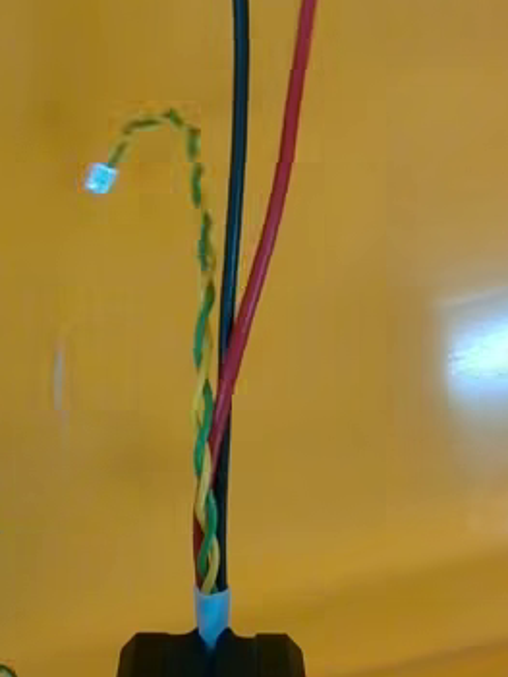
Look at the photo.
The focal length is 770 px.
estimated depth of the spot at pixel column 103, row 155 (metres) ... 0.150
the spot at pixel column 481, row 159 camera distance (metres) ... 0.165
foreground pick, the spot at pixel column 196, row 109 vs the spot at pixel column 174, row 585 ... spot at pixel column 196, row 109
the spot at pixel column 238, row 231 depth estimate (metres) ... 0.164
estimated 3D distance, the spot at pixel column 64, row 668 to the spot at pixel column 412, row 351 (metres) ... 0.139
